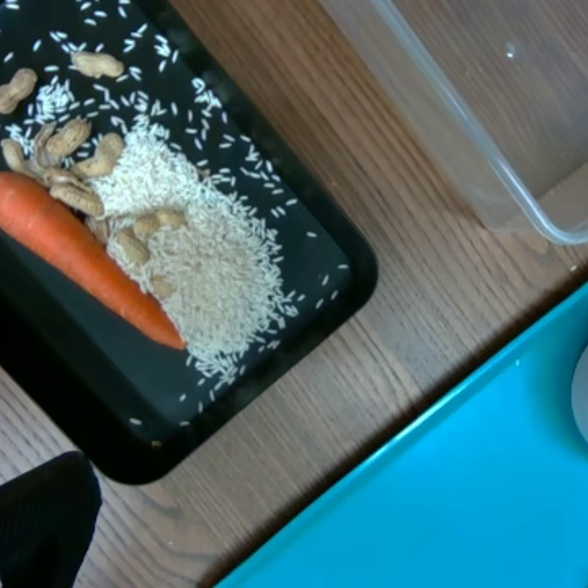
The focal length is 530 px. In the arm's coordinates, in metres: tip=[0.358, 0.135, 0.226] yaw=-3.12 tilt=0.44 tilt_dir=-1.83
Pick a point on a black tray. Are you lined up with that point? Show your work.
Black tray: at (85, 383)
Where the gripper would land: (301, 338)
Error right in the picture: about -0.126 m
Error up in the picture: about -0.027 m
Picture right, in the arm's axes = (cos(yaw), sin(yaw)) = (cos(-3.12), sin(-3.12)) = (-1.000, -0.022)
Picture up, in the arm's axes = (-sin(yaw), cos(yaw)) = (0.022, -1.000)
Move = error right * picture right + error up * picture up = -0.126 * (-1.000, -0.022) + (-0.027) * (0.022, -1.000) = (0.125, 0.030) m
Target = tip + move = (0.358, 0.135) + (0.125, 0.030) = (0.483, 0.165) m
Distance to move = sqrt(0.125^2 + 0.030^2) = 0.129 m
Lined up (within 0.02 m)? 0.129 >= 0.02, so no
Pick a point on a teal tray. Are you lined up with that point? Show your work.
Teal tray: at (464, 508)
Where the gripper would land: (301, 338)
Error right in the picture: about 0.105 m
Error up in the picture: about -0.110 m
Picture right, in the arm's axes = (cos(yaw), sin(yaw)) = (cos(-3.12), sin(-3.12)) = (-1.000, -0.022)
Picture up, in the arm's axes = (-sin(yaw), cos(yaw)) = (0.022, -1.000)
Move = error right * picture right + error up * picture up = 0.105 * (-1.000, -0.022) + (-0.110) * (0.022, -1.000) = (-0.107, 0.108) m
Target = tip + move = (0.358, 0.135) + (-0.107, 0.108) = (0.251, 0.243) m
Distance to move = sqrt((-0.107)^2 + 0.108^2) = 0.152 m
Lined up (within 0.02 m)? 0.152 >= 0.02, so no
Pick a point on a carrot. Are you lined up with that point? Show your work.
Carrot: at (31, 218)
Where the gripper would land: (301, 338)
Error right in the picture: about -0.144 m
Error up in the picture: about 0.066 m
Picture right, in the arm's axes = (cos(yaw), sin(yaw)) = (cos(-3.12), sin(-3.12)) = (-1.000, -0.022)
Picture up, in the arm's axes = (-sin(yaw), cos(yaw)) = (0.022, -1.000)
Move = error right * picture right + error up * picture up = -0.144 * (-1.000, -0.022) + 0.066 * (0.022, -1.000) = (0.145, -0.063) m
Target = tip + move = (0.358, 0.135) + (0.145, -0.063) = (0.503, 0.072) m
Distance to move = sqrt(0.145^2 + (-0.063)^2) = 0.158 m
Lined up (within 0.02 m)? 0.158 >= 0.02, so no
